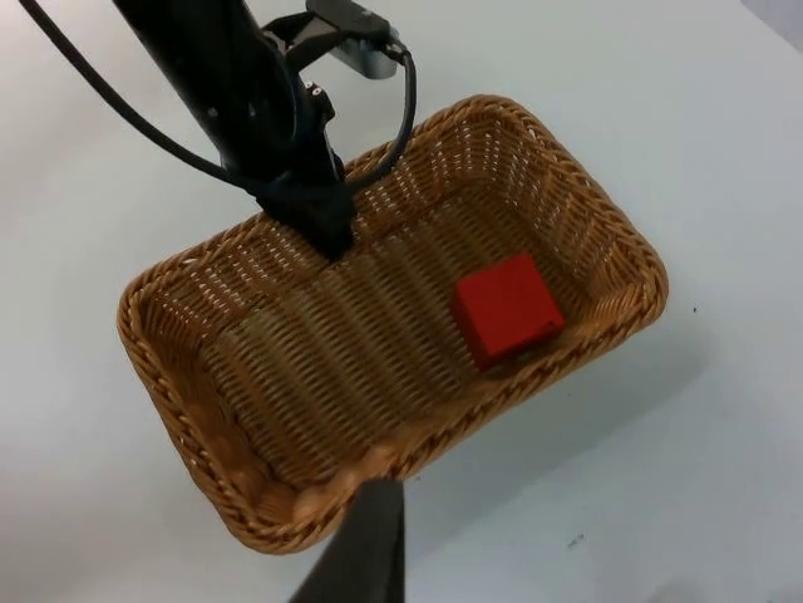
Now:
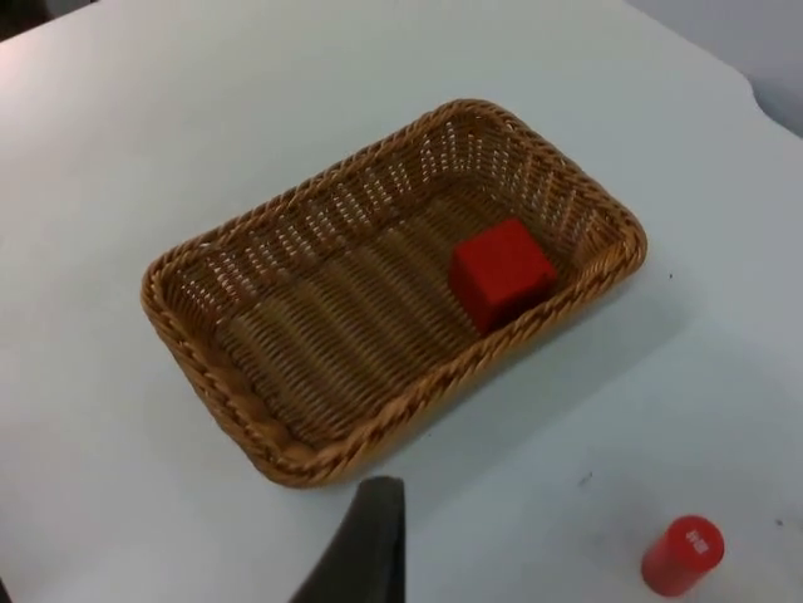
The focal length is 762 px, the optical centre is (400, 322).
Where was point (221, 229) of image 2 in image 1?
[207, 244]
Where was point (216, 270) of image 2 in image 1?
[201, 286]
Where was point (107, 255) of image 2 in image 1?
[93, 245]
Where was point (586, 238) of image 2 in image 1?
[604, 268]
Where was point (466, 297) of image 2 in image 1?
[466, 332]
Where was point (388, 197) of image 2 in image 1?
[392, 203]
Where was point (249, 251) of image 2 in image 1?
[237, 266]
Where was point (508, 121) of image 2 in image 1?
[531, 126]
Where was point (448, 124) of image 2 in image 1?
[464, 123]
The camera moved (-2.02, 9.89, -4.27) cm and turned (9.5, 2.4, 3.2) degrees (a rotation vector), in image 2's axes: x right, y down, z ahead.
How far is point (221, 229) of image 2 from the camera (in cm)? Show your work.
Same point in image 1: (207, 244)
Lens distortion: small
With the camera's turn undone = (207, 244) rotated by (-9.5, -2.4, -3.2) degrees = (172, 382)
Disparity in y = 382 − 229 = 153 px
Pixels from centre = 382 − 322 = 60 px
Depth = (focal length × move down − pixels from centre × move ahead) / disparity = (762 × 9.89 − 60 × (-4.27)) / 153 = (7536.18 − (-256.2)) / 153 = 7792.38 / 153 = 50.9 cm
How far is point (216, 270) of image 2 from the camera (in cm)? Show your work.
Same point in image 1: (201, 286)
Lens distortion: small
With the camera's turn undone = (201, 286) rotated by (-9.5, -2.4, -3.2) degrees = (167, 425)
Disparity in y = 425 − 270 = 155 px
Pixels from centre = 425 − 322 = 103 px
Depth = (focal length × move down − pixels from centre × move ahead) / disparity = (762 × 9.89 − 103 × (-4.27)) / 155 = (7536.18 − (-439.81)) / 155 = 7975.99 / 155 = 51.5 cm
